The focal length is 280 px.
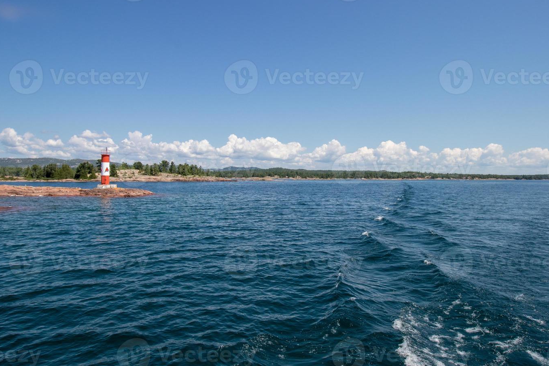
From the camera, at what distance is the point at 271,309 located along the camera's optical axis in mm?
15208

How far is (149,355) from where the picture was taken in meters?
11.3

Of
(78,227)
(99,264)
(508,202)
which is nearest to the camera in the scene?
(99,264)

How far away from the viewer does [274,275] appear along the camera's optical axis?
20454 mm

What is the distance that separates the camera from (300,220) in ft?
150

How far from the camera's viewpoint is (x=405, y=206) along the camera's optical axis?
214 feet

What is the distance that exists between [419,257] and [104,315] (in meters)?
24.3

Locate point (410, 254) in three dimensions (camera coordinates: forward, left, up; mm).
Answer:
(26211, -12550, -6634)

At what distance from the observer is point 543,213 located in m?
53.0

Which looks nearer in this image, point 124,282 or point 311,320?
point 311,320

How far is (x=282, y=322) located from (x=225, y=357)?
3.57 metres

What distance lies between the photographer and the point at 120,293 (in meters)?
17.0

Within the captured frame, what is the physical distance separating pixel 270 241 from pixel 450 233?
22620 millimetres

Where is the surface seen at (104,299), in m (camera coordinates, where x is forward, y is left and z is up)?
(16.19, 9.97, -6.84)

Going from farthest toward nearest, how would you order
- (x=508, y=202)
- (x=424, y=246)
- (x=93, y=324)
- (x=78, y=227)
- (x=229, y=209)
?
(x=508, y=202) > (x=229, y=209) > (x=78, y=227) > (x=424, y=246) > (x=93, y=324)

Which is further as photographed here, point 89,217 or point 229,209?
point 229,209

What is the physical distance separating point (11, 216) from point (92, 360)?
44.4 metres

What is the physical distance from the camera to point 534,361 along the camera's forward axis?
37.0 feet

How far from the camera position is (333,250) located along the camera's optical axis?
89.7 ft

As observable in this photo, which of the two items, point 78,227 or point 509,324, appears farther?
point 78,227

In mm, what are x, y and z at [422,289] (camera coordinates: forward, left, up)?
(18306, -9595, -6934)

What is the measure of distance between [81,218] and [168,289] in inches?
1333

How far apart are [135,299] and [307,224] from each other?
29.1 meters
